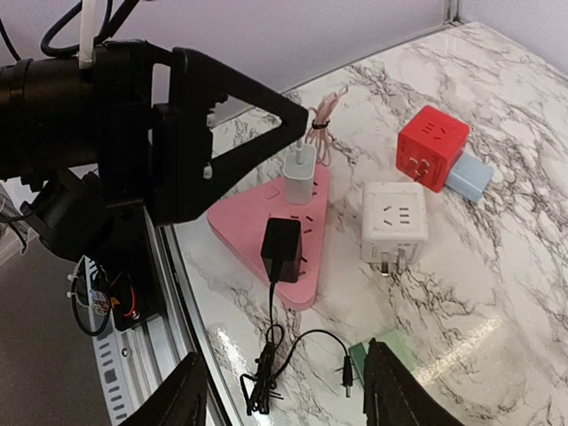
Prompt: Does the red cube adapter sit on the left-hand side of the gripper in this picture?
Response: no

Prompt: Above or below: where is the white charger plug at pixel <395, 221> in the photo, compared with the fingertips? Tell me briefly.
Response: In the photo, the white charger plug at pixel <395, 221> is above the fingertips.

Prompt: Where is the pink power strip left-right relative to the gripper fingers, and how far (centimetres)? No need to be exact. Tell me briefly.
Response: About 4 cm left.

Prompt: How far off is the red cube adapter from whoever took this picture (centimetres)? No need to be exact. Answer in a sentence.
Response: The red cube adapter sits about 27 cm away.

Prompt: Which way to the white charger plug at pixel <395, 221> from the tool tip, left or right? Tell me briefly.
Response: right

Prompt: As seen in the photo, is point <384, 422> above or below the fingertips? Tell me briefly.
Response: Point <384, 422> appears below the fingertips in the photo.

